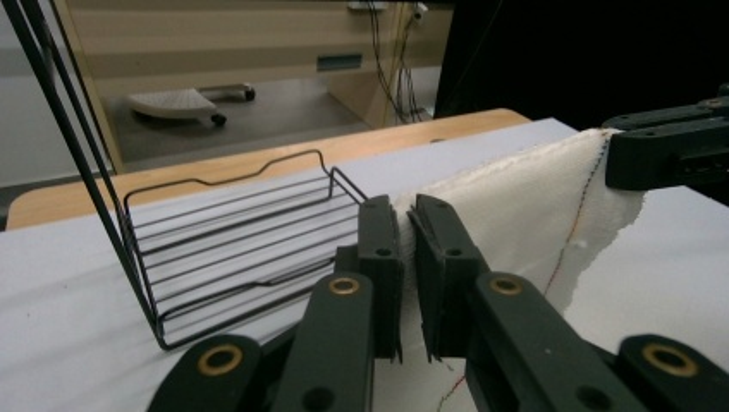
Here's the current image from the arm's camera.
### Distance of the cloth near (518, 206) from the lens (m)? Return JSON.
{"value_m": 0.137}

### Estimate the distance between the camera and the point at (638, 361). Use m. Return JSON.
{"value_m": 0.054}

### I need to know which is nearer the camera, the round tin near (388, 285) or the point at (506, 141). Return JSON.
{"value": null}

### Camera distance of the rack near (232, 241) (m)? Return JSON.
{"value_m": 0.357}

